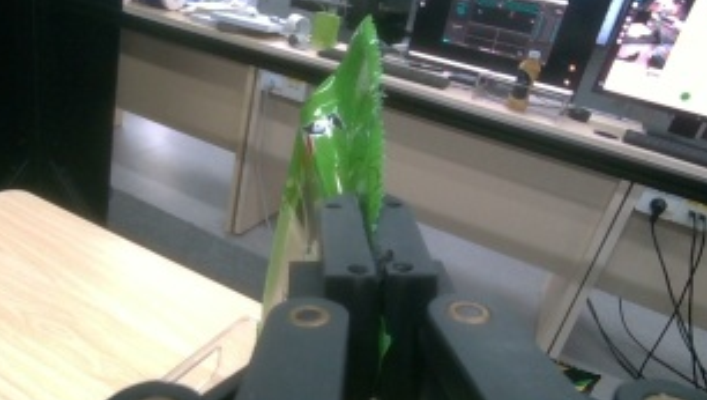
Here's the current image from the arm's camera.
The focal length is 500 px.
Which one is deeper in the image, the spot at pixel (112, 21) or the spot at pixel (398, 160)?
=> spot at pixel (398, 160)
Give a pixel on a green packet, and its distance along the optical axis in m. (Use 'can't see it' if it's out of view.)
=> (340, 142), 0.14 meters
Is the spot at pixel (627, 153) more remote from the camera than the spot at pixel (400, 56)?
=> No.
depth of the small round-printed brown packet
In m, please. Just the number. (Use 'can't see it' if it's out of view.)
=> can't see it
